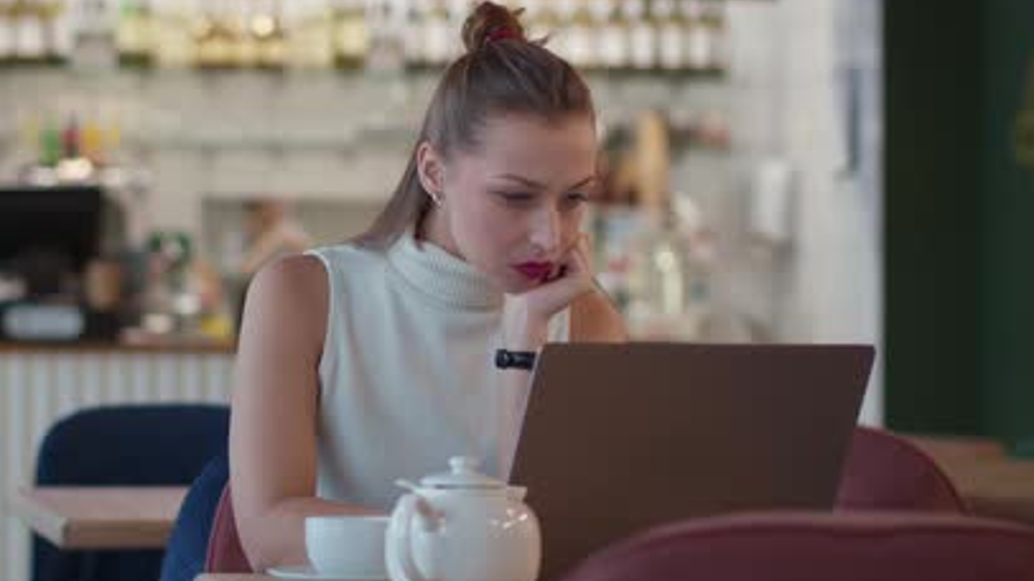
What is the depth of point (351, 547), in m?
1.77
